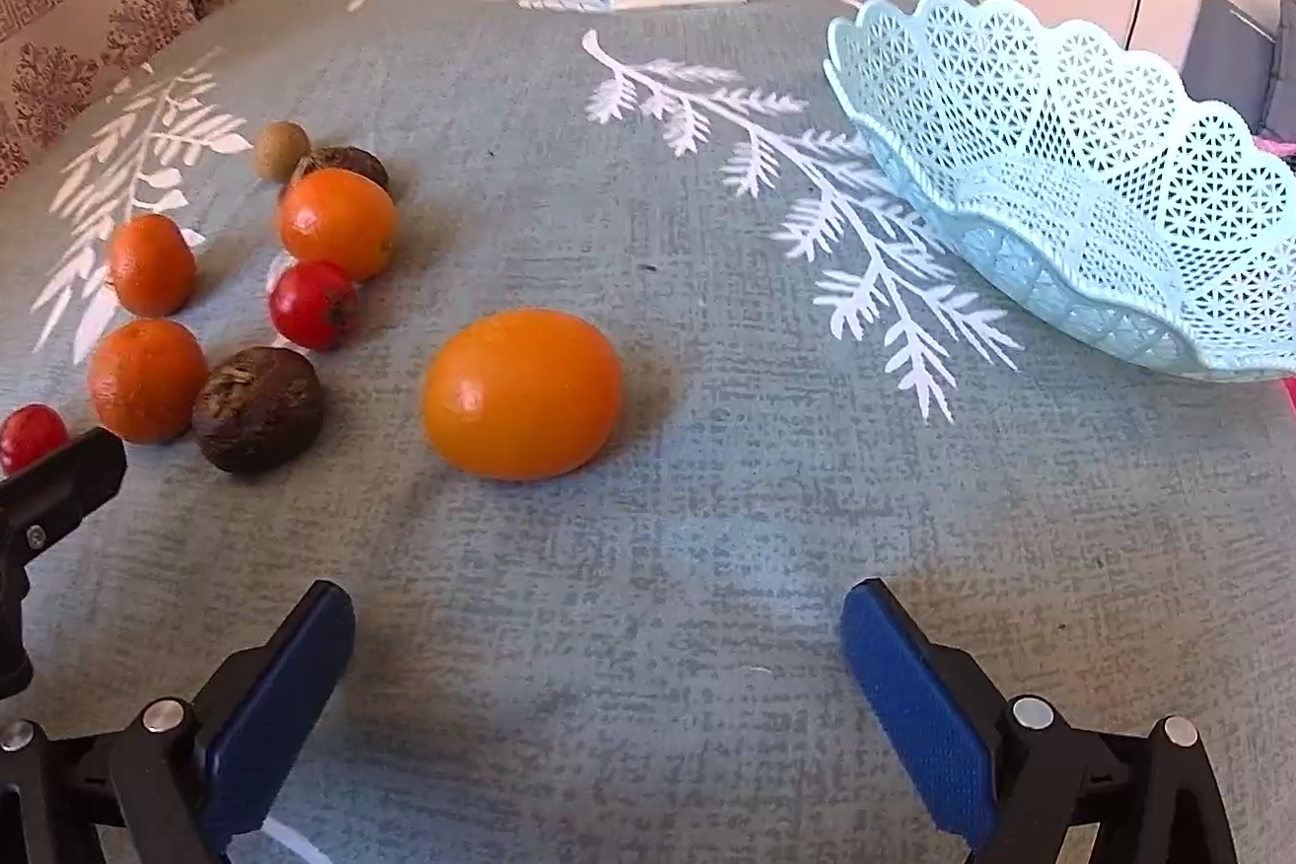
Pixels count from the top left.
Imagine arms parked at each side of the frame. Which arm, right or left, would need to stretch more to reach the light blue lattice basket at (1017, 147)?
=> left
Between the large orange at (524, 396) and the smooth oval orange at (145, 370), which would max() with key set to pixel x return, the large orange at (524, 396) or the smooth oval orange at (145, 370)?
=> the large orange
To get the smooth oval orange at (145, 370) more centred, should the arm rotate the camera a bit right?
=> no
